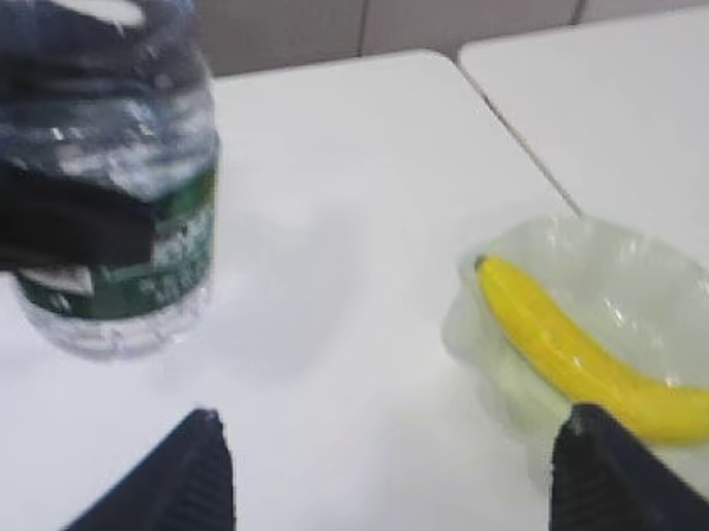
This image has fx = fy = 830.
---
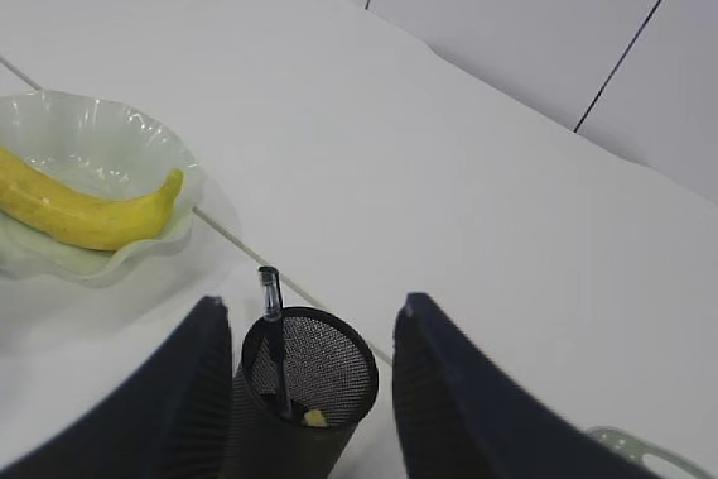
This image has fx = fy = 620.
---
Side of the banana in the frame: left.
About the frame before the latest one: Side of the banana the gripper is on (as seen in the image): left
